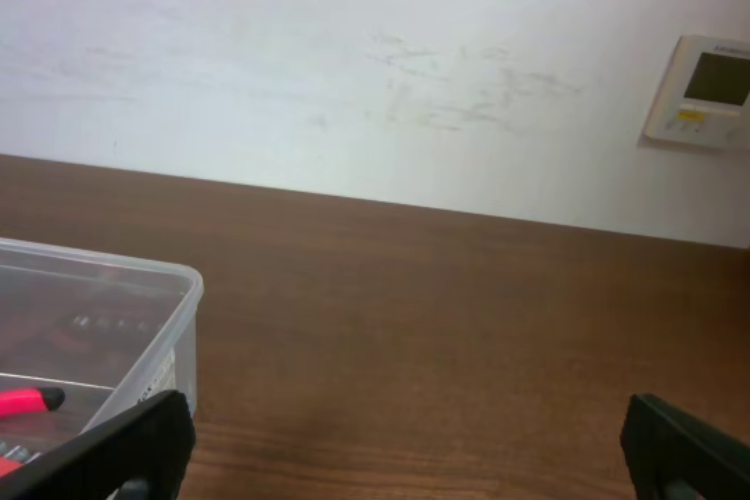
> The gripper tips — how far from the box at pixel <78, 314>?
26.1 cm
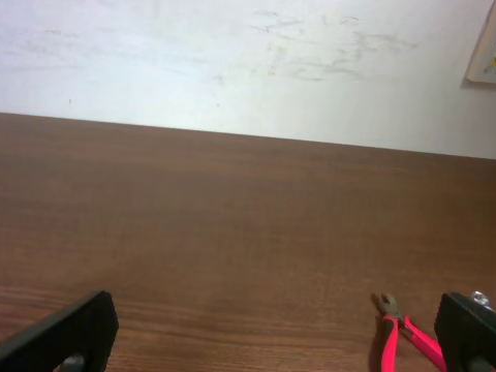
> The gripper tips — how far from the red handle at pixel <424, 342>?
24.0 cm
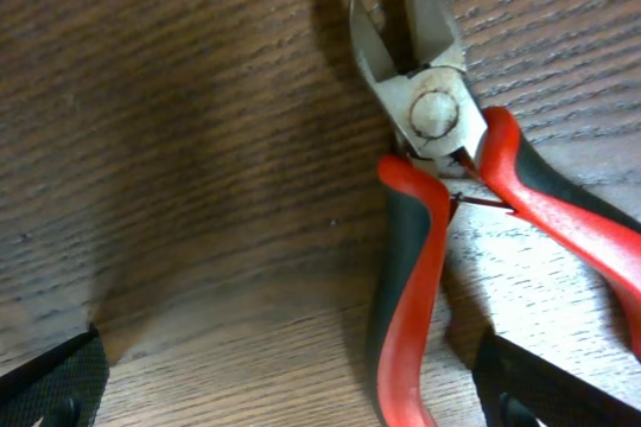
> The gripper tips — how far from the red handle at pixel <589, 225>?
7.0 cm
